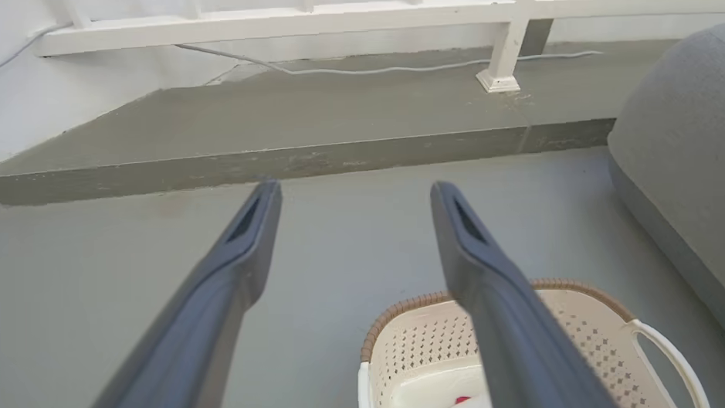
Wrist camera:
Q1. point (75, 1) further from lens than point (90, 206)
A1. no

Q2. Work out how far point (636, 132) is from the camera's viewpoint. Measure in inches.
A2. 22.0 inches

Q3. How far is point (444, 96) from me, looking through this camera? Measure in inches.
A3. 30.8 inches

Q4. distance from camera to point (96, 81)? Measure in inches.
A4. 26.9 inches

